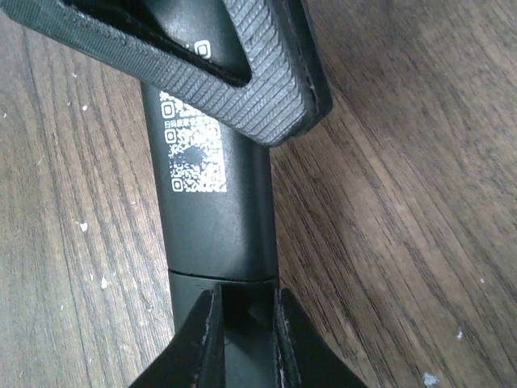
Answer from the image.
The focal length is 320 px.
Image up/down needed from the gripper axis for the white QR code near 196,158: up
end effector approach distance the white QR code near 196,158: 10 millimetres
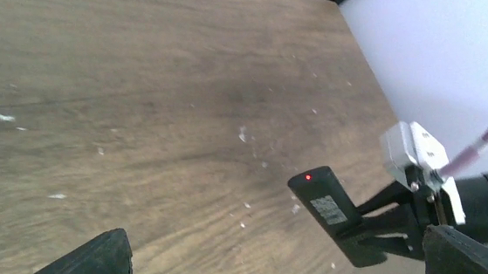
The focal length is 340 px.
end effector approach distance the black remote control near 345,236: 175 millimetres
